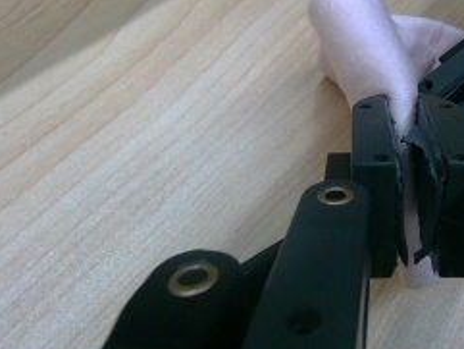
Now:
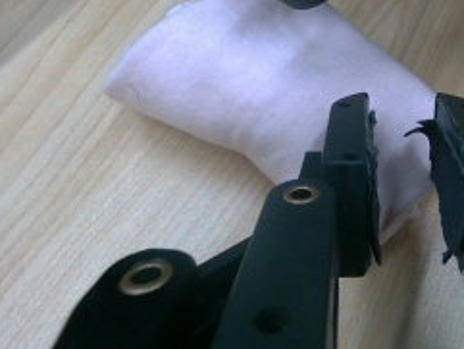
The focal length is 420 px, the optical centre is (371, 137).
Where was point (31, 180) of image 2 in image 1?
[183, 113]
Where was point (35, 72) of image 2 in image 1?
[186, 18]
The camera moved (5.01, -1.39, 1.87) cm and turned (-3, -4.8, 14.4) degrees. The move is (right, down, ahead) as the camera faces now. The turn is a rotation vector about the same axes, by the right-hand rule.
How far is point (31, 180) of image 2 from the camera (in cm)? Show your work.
In image 1: (183, 113)
Lens distortion: small
Without the rotation = (183, 113) rotated by (3, 4.8, -14.4) degrees = (220, 134)
Shift in x = 220 − 31 = 189 px
Pixels from centre = 220 − 371 = -151 px
Depth = (focal length × move right − pixels from centre × move ahead) ÷ shift = (420 × 5.01 − (-151) × 1.87) ÷ 189 = (2104.2 − (-282.37)) ÷ 189 = 2386.57 ÷ 189 = 12.6 cm
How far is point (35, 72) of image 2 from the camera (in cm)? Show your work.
In image 1: (186, 18)
Lens distortion: small
Without the rotation = (186, 18) rotated by (3, 4.8, -14.4) degrees = (199, 43)
Shift in x = 199 − 35 = 164 px
Pixels from centre = 199 − 371 = -172 px
Depth = (focal length × move right − pixels from centre × move ahead) ÷ shift = (420 × 5.01 − (-172) × 1.87) ÷ 164 = (2104.2 − (-321.64)) ÷ 164 = 2425.84 ÷ 164 = 14.8 cm
